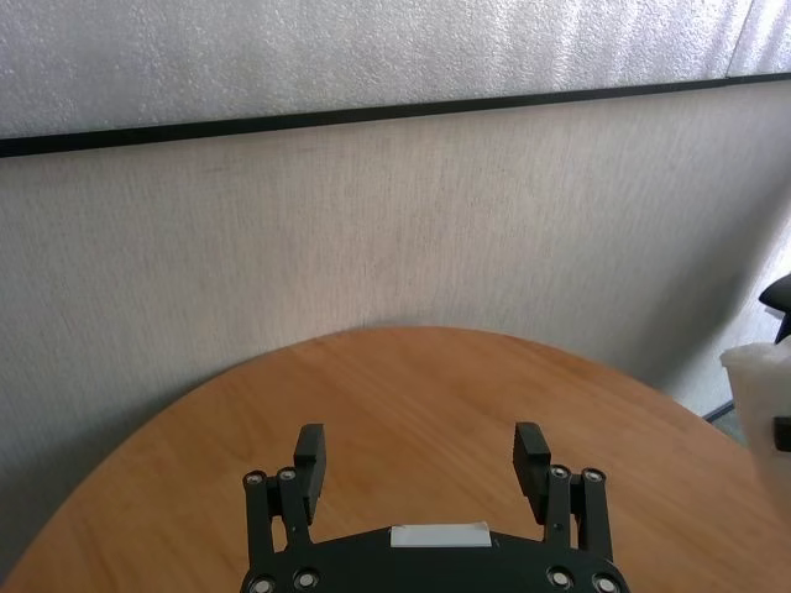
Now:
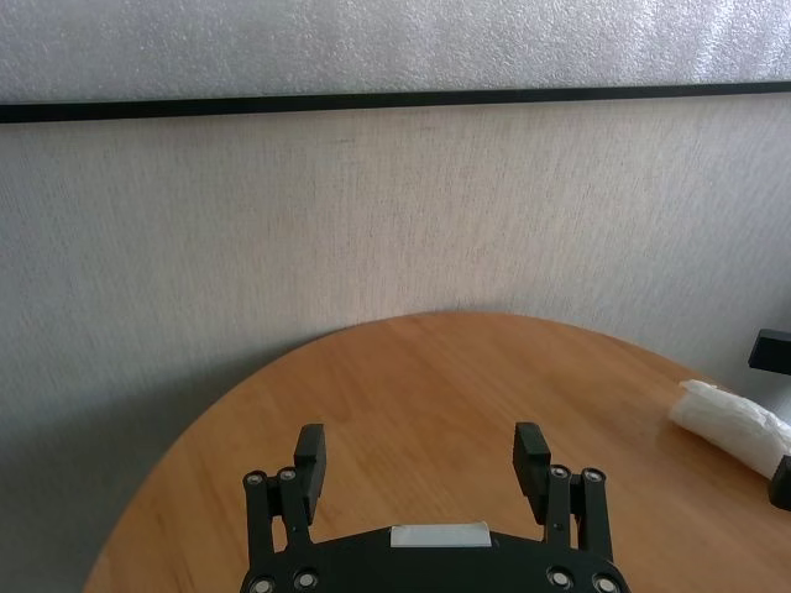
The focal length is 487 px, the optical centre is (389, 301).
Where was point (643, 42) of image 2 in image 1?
[502, 55]
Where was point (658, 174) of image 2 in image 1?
[538, 177]
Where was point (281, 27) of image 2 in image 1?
[125, 57]
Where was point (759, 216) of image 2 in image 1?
[636, 209]
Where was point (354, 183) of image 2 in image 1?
[234, 211]
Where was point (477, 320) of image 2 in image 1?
[383, 336]
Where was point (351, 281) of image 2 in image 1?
[247, 311]
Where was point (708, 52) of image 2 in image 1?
[563, 62]
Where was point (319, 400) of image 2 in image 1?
[221, 441]
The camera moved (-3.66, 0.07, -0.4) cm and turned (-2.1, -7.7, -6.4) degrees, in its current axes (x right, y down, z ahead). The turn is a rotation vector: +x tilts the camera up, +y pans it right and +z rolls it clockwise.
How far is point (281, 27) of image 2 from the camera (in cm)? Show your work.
Same point in image 1: (125, 57)
Lens distortion: small
Corrected for the turn = (125, 57) rotated by (2.1, 7.7, 6.4) degrees = (228, 26)
Shift in x = 228 - 281 = -53 px
Pixels from centre = 228 - 389 = -161 px
Depth = (focal length * move right - pixels from centre * move ahead) / shift = (487 * (-3.66) - (-161) * (-0.4)) / (-53) = (-1782.42 - 64.4) / (-53) = -1846.82 / (-53) = 34.8 cm
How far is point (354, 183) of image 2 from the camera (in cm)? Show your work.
Same point in image 1: (234, 211)
Lens distortion: small
Corrected for the turn = (234, 211) rotated by (2.1, 7.7, 6.4) degrees = (314, 183)
Shift in x = 314 - 354 = -40 px
Pixels from centre = 314 - 389 = -75 px
Depth = (focal length * move right - pixels from centre * move ahead) / shift = (487 * (-3.66) - (-75) * (-0.4)) / (-40) = (-1782.42 - 30) / (-40) = -1812.42 / (-40) = 45.3 cm
